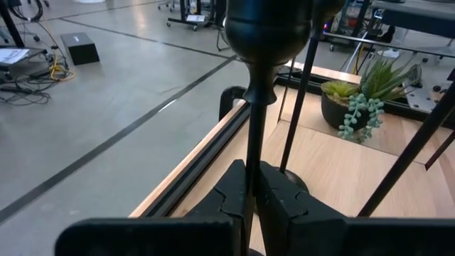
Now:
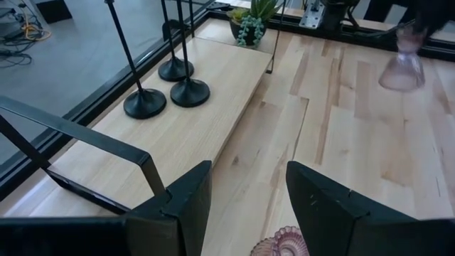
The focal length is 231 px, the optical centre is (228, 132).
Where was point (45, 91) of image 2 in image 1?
[55, 134]
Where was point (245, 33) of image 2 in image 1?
[355, 119]
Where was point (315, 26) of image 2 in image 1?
[431, 110]
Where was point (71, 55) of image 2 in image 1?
[91, 98]
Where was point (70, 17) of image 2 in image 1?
[97, 60]
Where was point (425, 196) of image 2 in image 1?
out of view
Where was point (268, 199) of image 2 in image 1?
out of view
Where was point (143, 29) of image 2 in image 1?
[167, 77]
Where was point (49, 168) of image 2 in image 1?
out of view
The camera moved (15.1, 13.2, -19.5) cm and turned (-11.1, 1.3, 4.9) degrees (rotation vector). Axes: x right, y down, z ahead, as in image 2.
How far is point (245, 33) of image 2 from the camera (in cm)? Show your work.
In image 1: (355, 119)
Lens distortion: small
With the camera's turn undone = (355, 119) rotated by (11.1, -1.3, -4.9) degrees = (349, 63)
Shift in x = 349 - 245 = 104 px
Pixels from centre = 349 - 228 = 121 px
Depth = (focal length * move right - pixels from centre * move ahead) / shift = (231 * 15.1 - 121 * (-19.5)) / 104 = (3488.1 - (-2359.5)) / 104 = 5847.6 / 104 = 56.2 cm
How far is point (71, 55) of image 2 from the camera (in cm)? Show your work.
In image 1: (91, 98)
Lens distortion: small
With the camera's turn undone = (91, 98) rotated by (11.1, -1.3, -4.9) degrees = (73, 63)
Shift in y = 63 - 55 = 8 px, too small to triangulate
Depth ~ 208.7 cm
